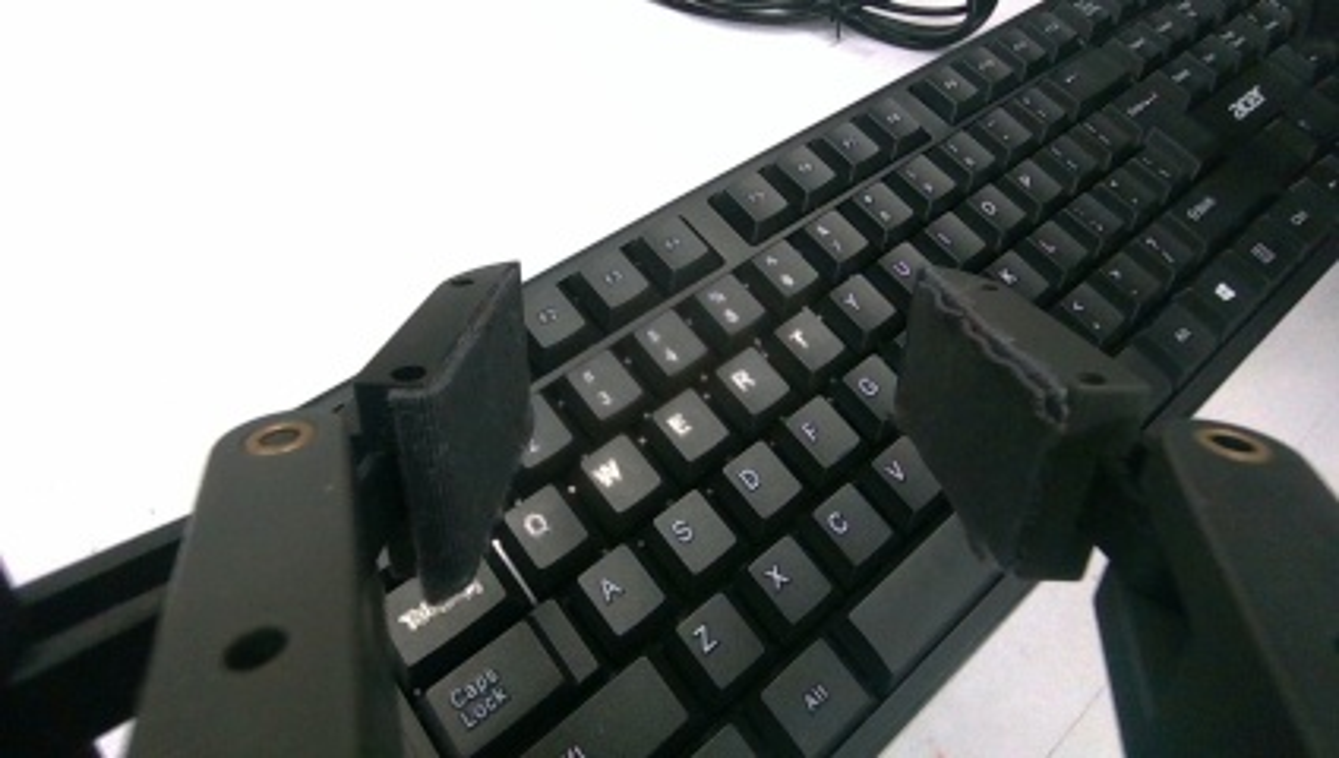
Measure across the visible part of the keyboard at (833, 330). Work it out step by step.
True size: about 13.1 cm
Edge pixels: (744, 165), (993, 626)
Size in the image = sqrt((993 - 744)^2 + (626 - 165)^2) = 524 px
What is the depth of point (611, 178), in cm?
20.9
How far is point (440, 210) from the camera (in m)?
0.20
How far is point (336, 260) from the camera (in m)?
0.18
